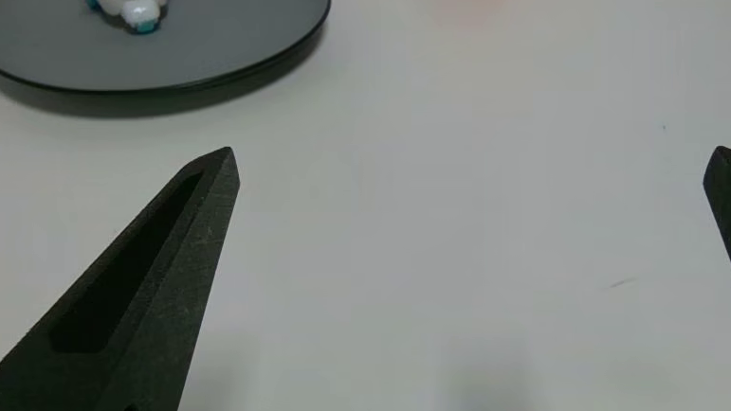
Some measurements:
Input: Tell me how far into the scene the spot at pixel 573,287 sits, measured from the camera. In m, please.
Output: Its depth is about 0.258 m.
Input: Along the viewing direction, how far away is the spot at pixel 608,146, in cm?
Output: It's roughly 34.1 cm from the lens.
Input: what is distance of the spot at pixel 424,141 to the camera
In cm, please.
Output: That's 34.4 cm.
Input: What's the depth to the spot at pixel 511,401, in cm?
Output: It's 21.5 cm away.
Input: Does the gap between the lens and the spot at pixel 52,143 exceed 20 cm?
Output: yes
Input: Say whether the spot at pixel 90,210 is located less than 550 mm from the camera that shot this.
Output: yes
